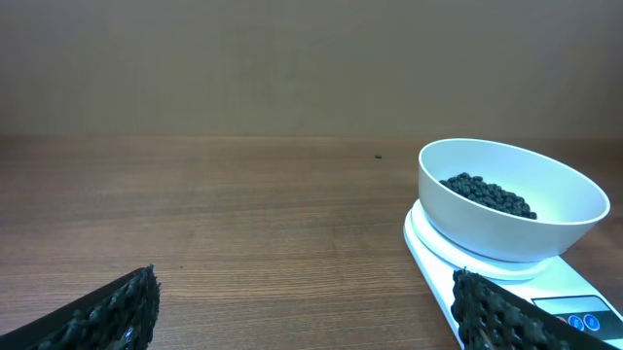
From the lens, pixel [400, 15] is about 535 mm away.
Along the camera's viewing axis, pixel [21, 77] is 524 mm out.
The distance between the camera and pixel [169, 81] comes out to 553 mm.
The image puts pixel [275, 293] at a depth of 300 mm.
Between pixel [177, 240] and pixel [18, 160], the object deeper in the scene is pixel [18, 160].
The camera depth at pixel [537, 122] is 665 mm.
Pixel [177, 240] and pixel [169, 81] are 326 mm apart.
The estimated distance from pixel [537, 122] to pixel [400, 15] is 388 mm.
